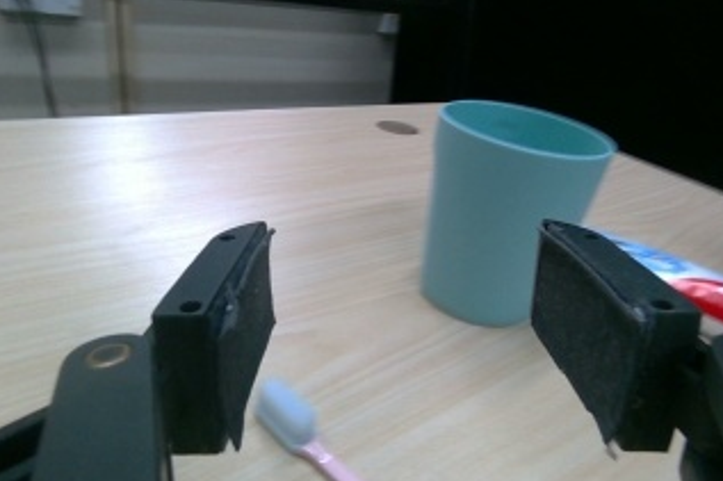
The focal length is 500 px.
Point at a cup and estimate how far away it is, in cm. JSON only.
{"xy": [521, 160], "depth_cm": 21.0}
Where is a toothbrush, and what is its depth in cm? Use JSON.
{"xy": [283, 411], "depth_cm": 17.8}
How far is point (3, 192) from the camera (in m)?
0.310
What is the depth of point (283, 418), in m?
0.178
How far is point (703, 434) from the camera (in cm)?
6.5
